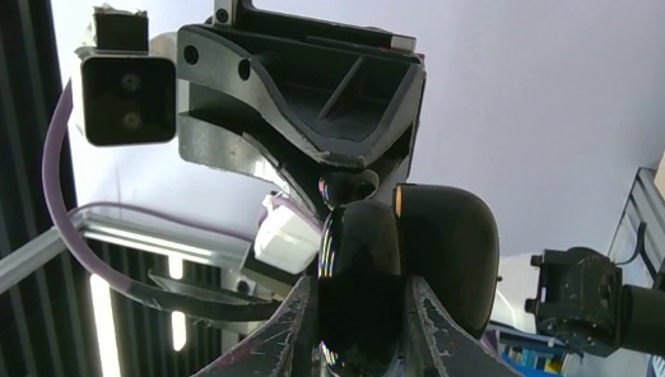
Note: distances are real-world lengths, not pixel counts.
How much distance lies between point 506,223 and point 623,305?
13.42 inches

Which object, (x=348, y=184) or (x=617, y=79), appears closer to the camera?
(x=348, y=184)

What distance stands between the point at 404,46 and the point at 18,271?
887mm

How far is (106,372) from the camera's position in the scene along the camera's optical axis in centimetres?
326.8

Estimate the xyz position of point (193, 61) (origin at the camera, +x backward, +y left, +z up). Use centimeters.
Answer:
(-23.5, 5.7, 5.2)

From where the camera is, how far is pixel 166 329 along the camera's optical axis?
3844 mm

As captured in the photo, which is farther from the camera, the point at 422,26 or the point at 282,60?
the point at 422,26

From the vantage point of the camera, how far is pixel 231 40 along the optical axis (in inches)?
8.97

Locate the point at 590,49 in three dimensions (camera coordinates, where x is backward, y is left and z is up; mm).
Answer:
(-697, -338, 182)

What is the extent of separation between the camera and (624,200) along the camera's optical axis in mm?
764

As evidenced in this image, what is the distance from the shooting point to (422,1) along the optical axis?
734 mm

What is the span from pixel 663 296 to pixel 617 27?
0.364 meters

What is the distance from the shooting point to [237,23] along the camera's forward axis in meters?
0.244

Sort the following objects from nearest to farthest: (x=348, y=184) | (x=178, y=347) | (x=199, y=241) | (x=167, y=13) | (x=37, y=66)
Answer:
(x=348, y=184) < (x=167, y=13) < (x=199, y=241) < (x=37, y=66) < (x=178, y=347)

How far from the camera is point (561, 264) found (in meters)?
0.498

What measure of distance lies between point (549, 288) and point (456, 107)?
35.4cm

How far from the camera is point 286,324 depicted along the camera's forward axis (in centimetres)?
10.5

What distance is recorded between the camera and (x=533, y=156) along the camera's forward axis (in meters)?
0.775

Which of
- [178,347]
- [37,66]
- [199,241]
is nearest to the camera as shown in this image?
[199,241]

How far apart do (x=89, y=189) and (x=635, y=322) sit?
93.2 cm

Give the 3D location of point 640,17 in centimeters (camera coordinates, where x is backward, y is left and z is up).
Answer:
(-66.5, -38.7, 21.6)

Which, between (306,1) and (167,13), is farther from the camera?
(167,13)

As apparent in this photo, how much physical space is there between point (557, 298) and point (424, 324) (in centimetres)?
43.0
